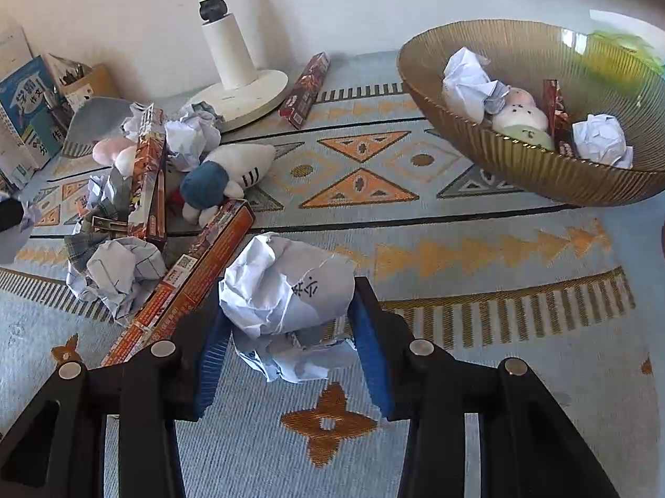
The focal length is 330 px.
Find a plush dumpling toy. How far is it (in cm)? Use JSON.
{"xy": [231, 168], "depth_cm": 24.2}
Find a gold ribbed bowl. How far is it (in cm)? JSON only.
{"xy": [558, 175], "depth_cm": 11.6}
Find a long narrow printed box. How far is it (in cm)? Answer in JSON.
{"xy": [196, 270], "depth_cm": 19.6}
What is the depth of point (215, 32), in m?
0.361
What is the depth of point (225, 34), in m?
0.366
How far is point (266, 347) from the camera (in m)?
0.106
